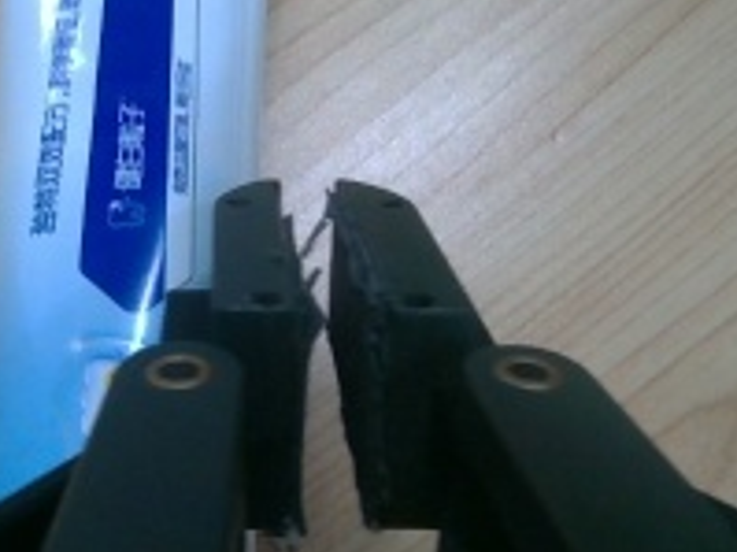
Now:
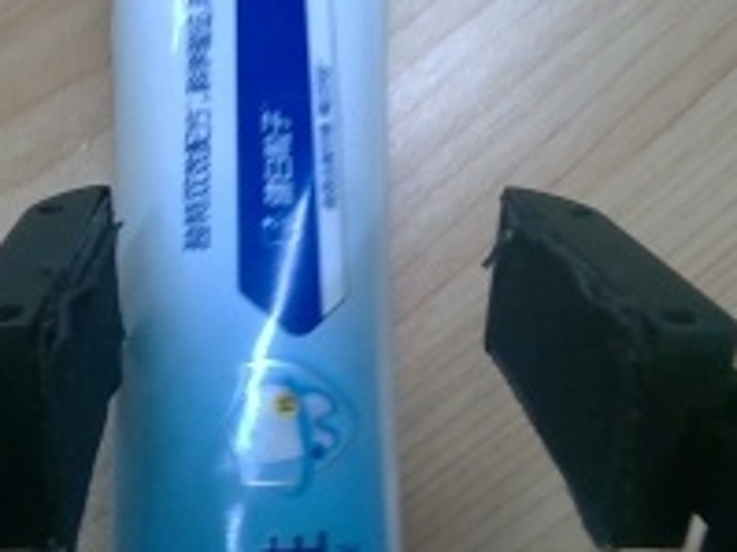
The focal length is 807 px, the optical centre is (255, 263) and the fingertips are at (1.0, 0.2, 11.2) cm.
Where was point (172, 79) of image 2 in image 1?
[35, 77]
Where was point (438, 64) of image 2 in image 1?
[331, 75]
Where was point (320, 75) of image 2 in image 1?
[181, 70]
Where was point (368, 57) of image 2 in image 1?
[235, 55]
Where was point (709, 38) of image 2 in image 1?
[590, 54]
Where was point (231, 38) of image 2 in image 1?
[96, 38]
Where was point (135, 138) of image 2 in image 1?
out of view
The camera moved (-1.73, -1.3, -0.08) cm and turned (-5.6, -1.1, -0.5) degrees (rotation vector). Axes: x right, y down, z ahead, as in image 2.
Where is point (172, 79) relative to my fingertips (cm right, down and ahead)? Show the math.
Same point in image 1: (35, 77)
Lens distortion: small
With the camera's turn undone = (35, 77) rotated by (5.6, 1.1, 0.5) degrees = (48, -9)
Disparity in x = 48 - 172 = -124 px
Pixels from centre = 48 - 255 = -207 px
Depth = (focal length * move right - pixels from centre * move ahead) / disparity = (807 * (-1.73) - (-207) * (-0.08)) / (-124) = (-1396.11 - 16.56) / (-124) = -1412.67 / (-124) = 11.4 cm
Right of the camera = (x - centre x) * depth / focal length = (172 - 255) * 11.4 / 807 = -1.2 cm
Down from the camera = (y - centre y) * depth / focal length = (79 - 263) * 11.4 / 807 = -2.6 cm
Offset = (right, down, depth) - fingertips = (-1.2, -2.6, 11.4) - (1.0, 0.2, 11.2) = (-2.2, -2.8, 0.2) cm
Is that point where the fingertips would close? no
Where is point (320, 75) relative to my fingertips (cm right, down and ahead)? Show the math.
Same point in image 1: (181, 70)
Lens distortion: small
With the camera's turn undone = (181, 70) rotated by (5.6, 1.1, 0.5) degrees = (197, -16)
Disparity in x = 197 - 320 = -123 px
Pixels from centre = 197 - 255 = -58 px
Depth = (focal length * move right - pixels from centre * move ahead) / disparity = (807 * (-1.73) - (-58) * (-0.08)) / (-123) = (-1396.11 - 4.64) / (-123) = -1400.75 / (-123) = 11.4 cm
Right of the camera = (x - centre x) * depth / focal length = (320 - 255) * 11.4 / 807 = 0.9 cm
Down from the camera = (y - centre y) * depth / focal length = (75 - 263) * 11.4 / 807 = -2.7 cm
Offset = (right, down, depth) - fingertips = (0.9, -2.7, 11.4) - (1.0, 0.2, 11.2) = (-0.1, -2.9, 0.2) cm
Is that point where the fingertips would close? no
